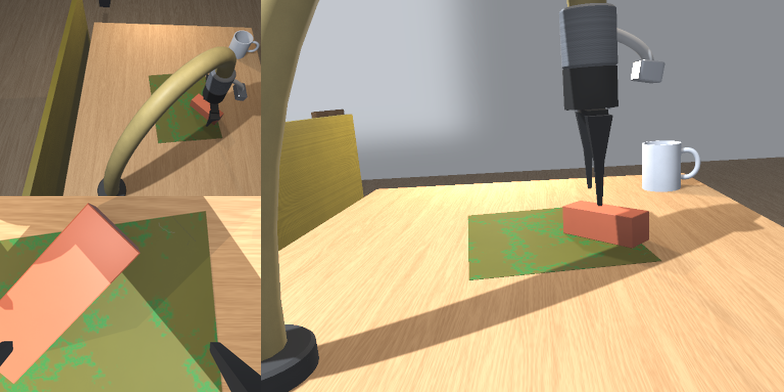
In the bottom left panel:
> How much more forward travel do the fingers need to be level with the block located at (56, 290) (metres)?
0.027 m
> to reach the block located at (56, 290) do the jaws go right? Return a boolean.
false
